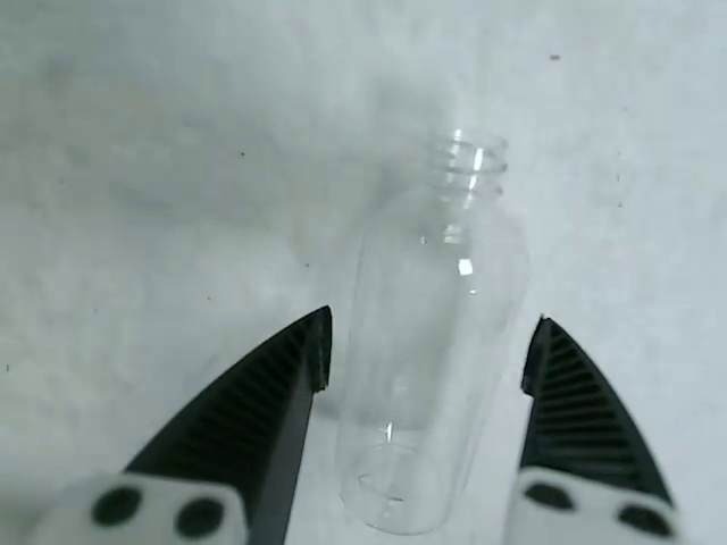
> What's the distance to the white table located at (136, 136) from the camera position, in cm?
Estimated at 14.2cm.
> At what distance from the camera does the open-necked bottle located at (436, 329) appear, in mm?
I'd say 164mm.
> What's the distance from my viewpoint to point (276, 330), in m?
Looks like 0.168m.
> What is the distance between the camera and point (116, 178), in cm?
Point (116, 178) sits about 14.8cm away.
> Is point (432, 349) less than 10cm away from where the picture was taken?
no
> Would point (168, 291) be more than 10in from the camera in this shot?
no
